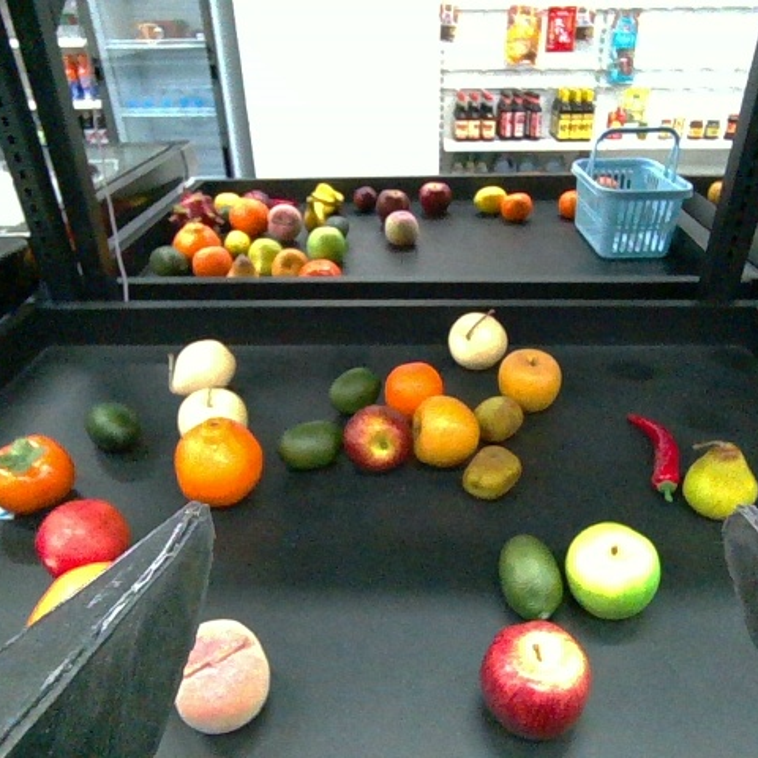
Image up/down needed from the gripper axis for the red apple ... Down.
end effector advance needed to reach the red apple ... 211 millimeters.
